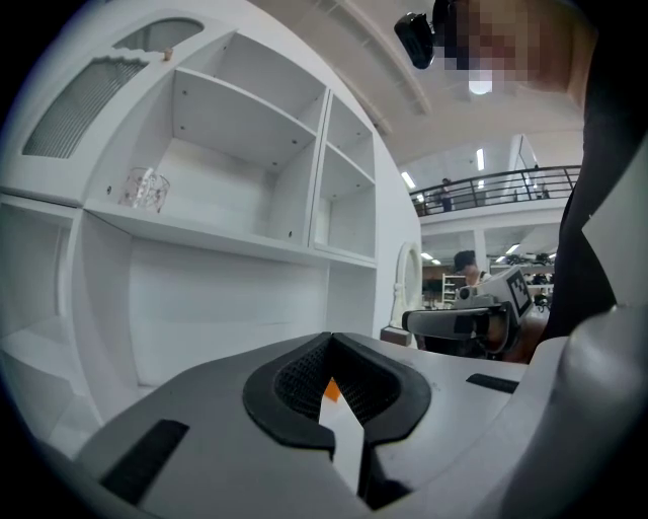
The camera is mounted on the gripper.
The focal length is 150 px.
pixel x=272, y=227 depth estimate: 442 mm.
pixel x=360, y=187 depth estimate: 555 mm.
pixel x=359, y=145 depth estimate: 609 mm.
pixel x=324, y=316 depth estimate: 648 mm.
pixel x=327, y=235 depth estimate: 675 mm.
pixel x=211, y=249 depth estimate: 382 mm.
